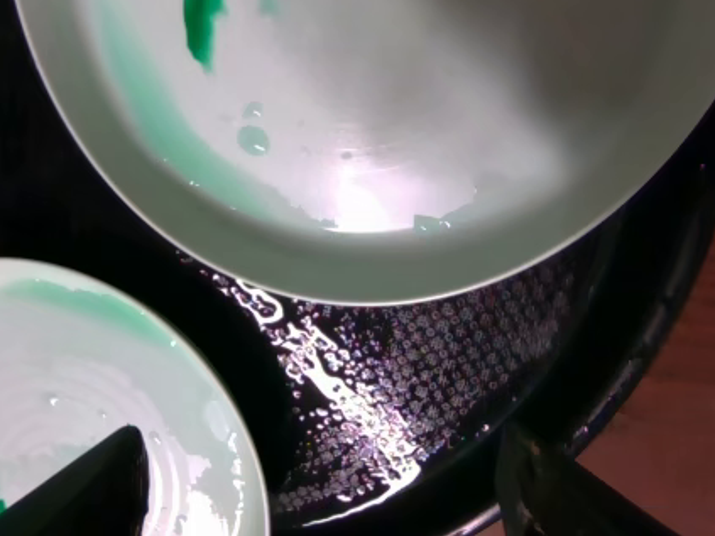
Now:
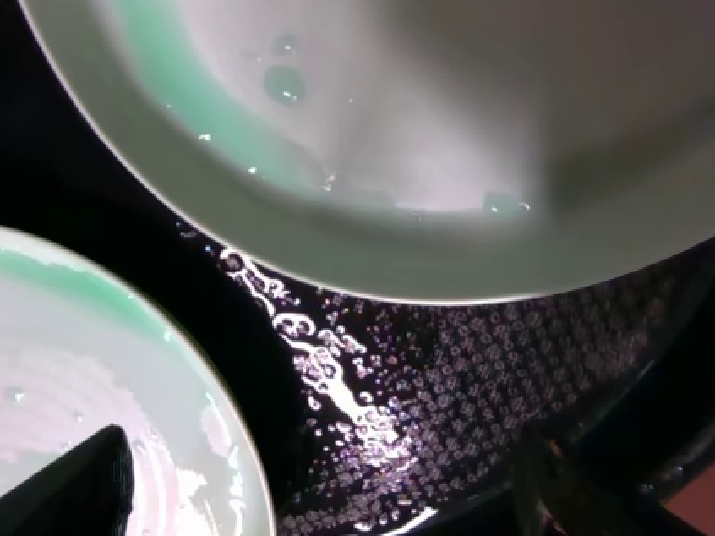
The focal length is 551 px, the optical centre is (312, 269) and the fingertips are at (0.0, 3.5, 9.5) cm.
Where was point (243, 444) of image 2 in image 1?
[239, 431]
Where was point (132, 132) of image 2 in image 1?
[137, 183]
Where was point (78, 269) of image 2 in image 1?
[99, 293]
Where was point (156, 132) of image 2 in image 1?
[155, 182]
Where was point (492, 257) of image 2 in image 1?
[426, 264]
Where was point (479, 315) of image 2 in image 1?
[423, 313]
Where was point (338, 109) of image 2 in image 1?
[297, 157]
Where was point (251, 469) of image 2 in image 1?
[246, 452]
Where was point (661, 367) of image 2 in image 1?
[571, 349]
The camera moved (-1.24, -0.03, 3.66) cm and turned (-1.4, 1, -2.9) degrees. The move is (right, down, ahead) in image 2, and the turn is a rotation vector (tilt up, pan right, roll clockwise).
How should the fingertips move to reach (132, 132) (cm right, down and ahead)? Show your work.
Same point in image 1: (137, 183)
Lens distortion: small
Without the rotation = (137, 183) rotated by (1.4, -1, 2.9) degrees = (131, 160)
Disparity in y = 160 - 132 = 28 px
Pixels from centre = 160 - 269 = -109 px
Depth = (focal length × move down - pixels from centre × move ahead) / disparity = (551 × (-0.03) - (-109) × 3.66) / 28 = (-16.53 - (-398.94)) / 28 = 382.41 / 28 = 13.7 cm
Right of the camera = (x - centre x) × depth / focal length = (132 - 312) × 13.7 / 551 = -4.5 cm
Down from the camera = (y - centre y) × depth / focal length = (132 - 269) × 13.7 / 551 = -3.4 cm
From the fingertips = (right, down, depth) - fingertips = (-4.5, -3.4, 13.7) - (0.0, 3.5, 9.5) = (-4.5, -6.9, 4.2) cm
Would closing now pinch that exact spot? no
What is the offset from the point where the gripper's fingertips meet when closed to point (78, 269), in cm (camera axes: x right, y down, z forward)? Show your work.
Same point in image 1: (99, 293)
Lens distortion: small
Without the rotation = (99, 293) rotated by (1.4, -1, 2.9) degrees = (87, 269)
Disparity in x = 87 - 78 = 9 px, too small to triangulate
Depth ≈ 15.9 cm
Right of the camera = (x - centre x) × depth / focal length = (78 - 312) × 15.9 / 551 = -6.8 cm
Down from the camera = (y - centre y) × depth / focal length = (269 - 269) × 15.9 / 551 = 0.0 cm
From the fingertips = (right, down, depth) - fingertips = (-6.8, 0.0, 15.9) - (0.0, 3.5, 9.5) = (-6.8, -3.5, 6.4) cm
Would closing now pinch that exact spot? no
